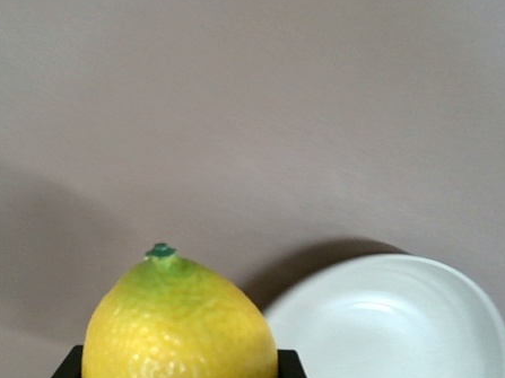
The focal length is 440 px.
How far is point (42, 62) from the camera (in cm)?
21.9
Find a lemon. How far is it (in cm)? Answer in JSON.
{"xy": [180, 361], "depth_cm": 11.9}
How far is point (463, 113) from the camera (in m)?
0.27
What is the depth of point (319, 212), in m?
0.26
